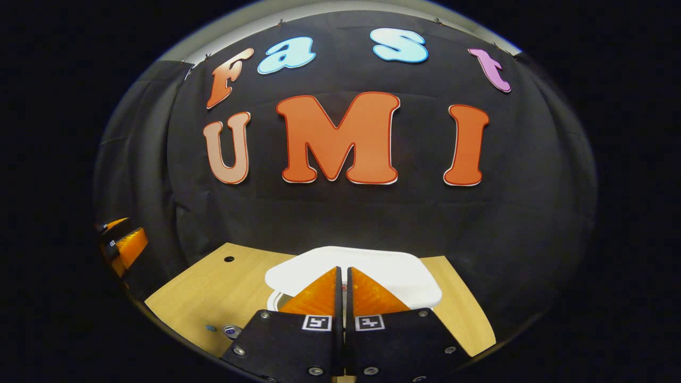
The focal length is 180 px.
<question>From the camera, how far is pixel (x=207, y=171), in cm?</question>
<answer>Pixel (x=207, y=171) has a depth from the camera of 59.3 centimeters.</answer>
<question>What's the depth to pixel (x=354, y=238), in cm?</question>
<answer>Relative to the camera, pixel (x=354, y=238) sits at a depth of 58.4 centimeters.</answer>
<question>Pixel (x=422, y=241) is how far from the camera, in cm?</question>
<answer>The distance between the camera and pixel (x=422, y=241) comes out to 55.6 centimeters.</answer>
